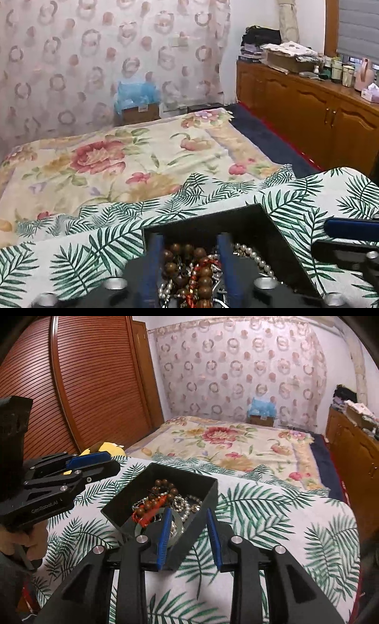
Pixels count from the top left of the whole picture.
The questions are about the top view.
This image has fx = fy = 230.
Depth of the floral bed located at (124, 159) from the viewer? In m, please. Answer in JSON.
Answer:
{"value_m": 0.998}
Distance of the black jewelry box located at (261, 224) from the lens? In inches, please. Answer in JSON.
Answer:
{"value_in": 9.1}
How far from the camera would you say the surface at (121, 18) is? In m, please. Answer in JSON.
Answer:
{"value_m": 1.599}
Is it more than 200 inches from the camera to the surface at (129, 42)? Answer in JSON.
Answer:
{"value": false}
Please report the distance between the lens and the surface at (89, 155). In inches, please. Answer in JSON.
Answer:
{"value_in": 40.7}
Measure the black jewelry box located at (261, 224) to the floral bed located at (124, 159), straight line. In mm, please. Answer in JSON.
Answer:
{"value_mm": 851}
